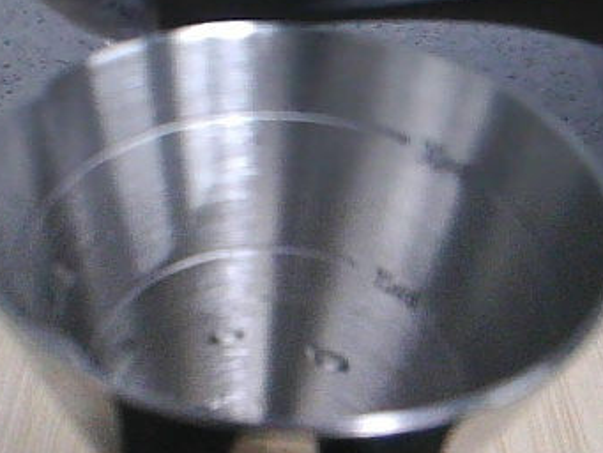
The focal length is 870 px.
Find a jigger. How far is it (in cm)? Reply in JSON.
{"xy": [283, 252], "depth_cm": 9.8}
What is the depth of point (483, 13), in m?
0.122
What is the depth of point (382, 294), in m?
0.103
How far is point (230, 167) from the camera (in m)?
0.093
